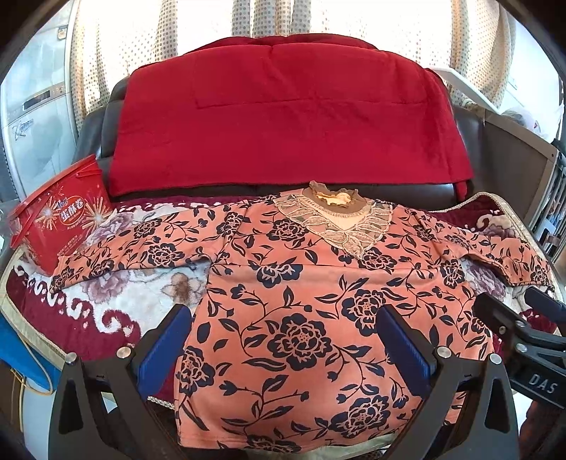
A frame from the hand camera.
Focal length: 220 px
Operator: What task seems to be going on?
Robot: The robot seems to be handling or folding a floral garment.
Operator: I'd like the distance from the camera to the spot at pixel <323, 252>. Tell me briefly.
Robot: It's 31.4 centimeters away.
Operator: The patterned blanket at <117, 304> — depth? Tell me briefly.
Robot: About 23.8 centimeters from the camera.
Operator: how far between the spot at pixel <349, 128> and the patterned blanket at <117, 304>
Tell me briefly.
Robot: About 64.9 centimeters, straight-line.
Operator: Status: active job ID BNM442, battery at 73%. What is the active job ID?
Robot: The active job ID is BNM442.
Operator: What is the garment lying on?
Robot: It is lying on a floral-patterned blanket or cover.
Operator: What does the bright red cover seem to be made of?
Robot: Fabric
